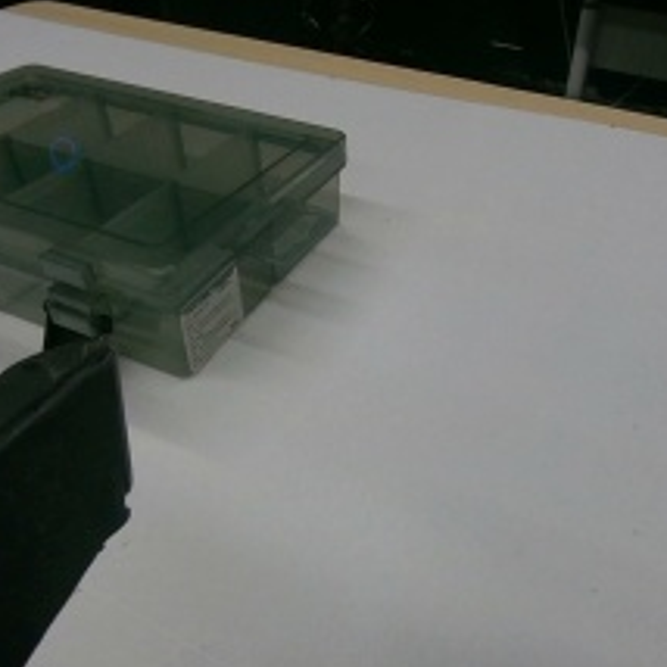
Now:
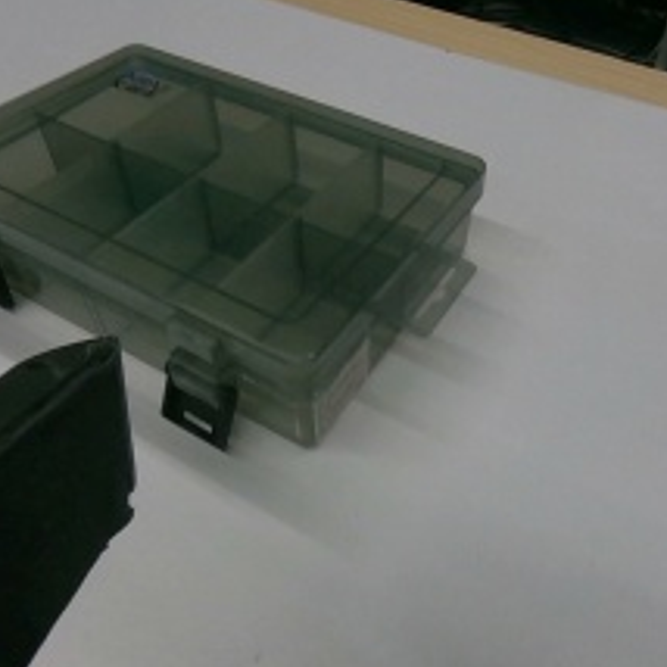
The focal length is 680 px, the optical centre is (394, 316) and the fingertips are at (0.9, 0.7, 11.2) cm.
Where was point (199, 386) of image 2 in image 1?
[75, 318]
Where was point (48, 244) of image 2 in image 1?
out of view
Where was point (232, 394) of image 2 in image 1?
[106, 322]
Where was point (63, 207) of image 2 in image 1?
out of view
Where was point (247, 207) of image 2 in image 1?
[129, 180]
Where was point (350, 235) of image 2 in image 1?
[223, 194]
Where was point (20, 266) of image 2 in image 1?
out of view
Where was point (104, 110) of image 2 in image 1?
out of view
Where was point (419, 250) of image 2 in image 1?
[284, 203]
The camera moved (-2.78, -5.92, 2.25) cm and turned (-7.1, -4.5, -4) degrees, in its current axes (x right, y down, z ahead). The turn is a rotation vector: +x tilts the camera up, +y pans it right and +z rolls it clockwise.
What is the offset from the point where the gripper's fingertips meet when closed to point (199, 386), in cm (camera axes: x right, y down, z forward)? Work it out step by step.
Match in image 1: (75, 318)
Lens distortion: small
Without the rotation = (75, 318) rotated by (7.1, 4.5, 4) degrees = (139, 215)
Disparity in y = 215 - 386 = -171 px
Pixels from centre = 215 - 316 = -101 px
Depth = (focal length * move down - pixels from centre * move ahead) / disparity = (680 * (-5.92) - (-101) * 2.25) / (-171) = (-4025.6 - (-227.25)) / (-171) = -3798.35 / (-171) = 22.2 cm
Right of the camera = (x - centre x) * depth / focal length = (199 - 394) * 22.2 / 680 = -6.4 cm
Down from the camera = (y - centre y) * depth / focal length = (386 - 316) * 22.2 / 680 = 2.3 cm
Offset = (right, down, depth) - fingertips = (-6.4, 2.3, 22.2) - (0.9, 0.7, 11.2) = (-7.3, 1.6, 11.0) cm
Would the fingertips close on that exact spot? no
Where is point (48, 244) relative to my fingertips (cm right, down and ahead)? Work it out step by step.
Match in image 1: out of view, so can't triangulate
Depth by eye: about 23.0 cm
Right of the camera = (x - centre x) * depth / focal length = (48 - 394) * 23.0 / 680 = -11.7 cm
Down from the camera = (y - centre y) * depth / focal length = (244 - 316) * 23.0 / 680 = -2.4 cm
Offset = (right, down, depth) - fingertips = (-11.7, -2.4, 23.0) - (0.9, 0.7, 11.2) = (-12.6, -3.1, 11.8) cm
Would the fingertips close on that exact spot? no
